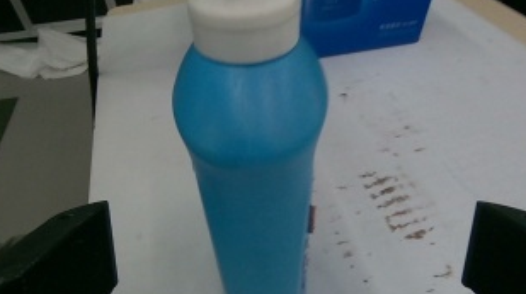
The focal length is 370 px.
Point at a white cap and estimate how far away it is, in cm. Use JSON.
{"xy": [244, 19], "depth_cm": 9.5}
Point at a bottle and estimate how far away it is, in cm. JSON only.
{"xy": [251, 90], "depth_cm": 10.4}
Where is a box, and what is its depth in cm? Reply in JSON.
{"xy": [356, 19], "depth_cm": 41.4}
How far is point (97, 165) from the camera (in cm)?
33.5
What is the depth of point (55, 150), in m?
1.344
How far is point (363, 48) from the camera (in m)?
0.442
